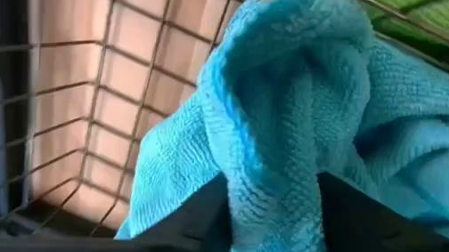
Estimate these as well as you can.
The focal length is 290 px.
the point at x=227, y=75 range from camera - 3.2 inches.
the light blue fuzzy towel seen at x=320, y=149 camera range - 3.4 inches.
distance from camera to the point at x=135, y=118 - 7.2 inches.
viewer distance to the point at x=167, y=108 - 6.9 inches.
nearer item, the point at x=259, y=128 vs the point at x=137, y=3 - The point at x=259, y=128.
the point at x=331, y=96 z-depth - 3.5 inches.
